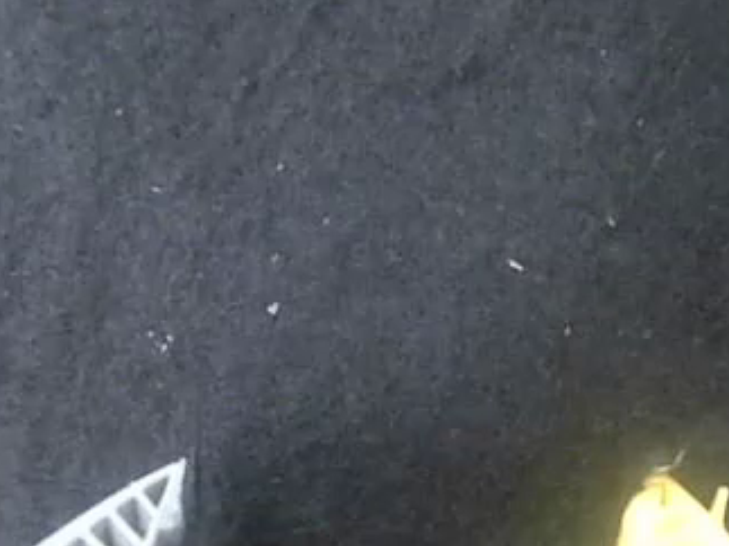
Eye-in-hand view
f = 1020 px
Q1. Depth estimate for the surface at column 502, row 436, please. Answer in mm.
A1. 136 mm, roughly.

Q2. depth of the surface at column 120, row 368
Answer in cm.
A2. I'd say 13.7 cm.

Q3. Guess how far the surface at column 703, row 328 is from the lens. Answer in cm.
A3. That's 13.8 cm.

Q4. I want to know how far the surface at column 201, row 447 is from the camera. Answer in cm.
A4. It's about 13.6 cm away.

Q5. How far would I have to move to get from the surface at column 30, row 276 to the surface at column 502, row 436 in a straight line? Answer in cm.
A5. About 6.8 cm.

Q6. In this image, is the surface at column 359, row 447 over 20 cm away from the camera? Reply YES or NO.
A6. NO.

